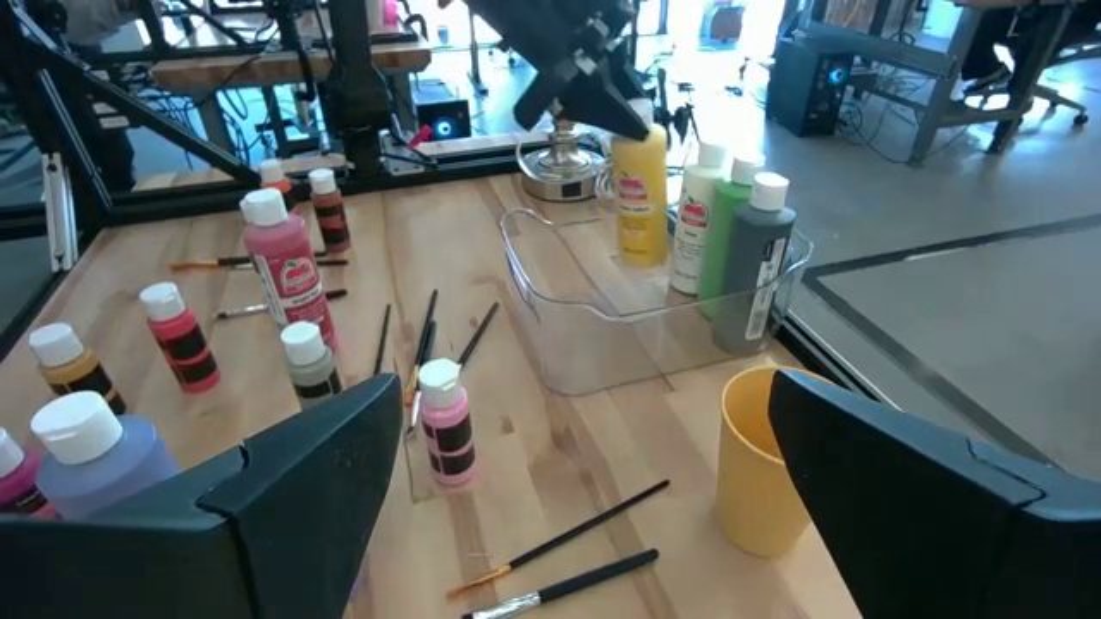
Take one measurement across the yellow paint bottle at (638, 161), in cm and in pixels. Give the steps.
Real size ≈ 16.1 cm
Edge pixels: (636, 100), (643, 265)
Apparent size = sqrt((643 - 636)^2 + (265 - 100)^2) = 165 px
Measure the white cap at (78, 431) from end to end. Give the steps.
Real size ≈ 3.3 cm
Edge pixels: (58, 398), (95, 458)
Apparent size = sqrt((95 - 58)^2 + (458 - 398)^2) = 70 px
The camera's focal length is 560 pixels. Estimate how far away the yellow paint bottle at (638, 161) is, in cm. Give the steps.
Depth = focal length * real size / apparent size = 560 * 16.1 / 165 = 54.6 cm
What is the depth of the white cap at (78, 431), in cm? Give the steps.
Depth = focal length * real size / apparent size = 560 * 3.3 / 70 = 26.4 cm
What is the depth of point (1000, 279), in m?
2.118
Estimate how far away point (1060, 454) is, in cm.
145.1
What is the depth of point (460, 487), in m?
0.411
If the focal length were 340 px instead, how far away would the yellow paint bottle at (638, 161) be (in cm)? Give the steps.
Depth = focal length * real size / apparent size = 340 * 16.1 / 165 = 33.2 cm
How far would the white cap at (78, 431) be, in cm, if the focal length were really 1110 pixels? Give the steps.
Depth = focal length * real size / apparent size = 1110 * 3.3 / 70 = 52.3 cm
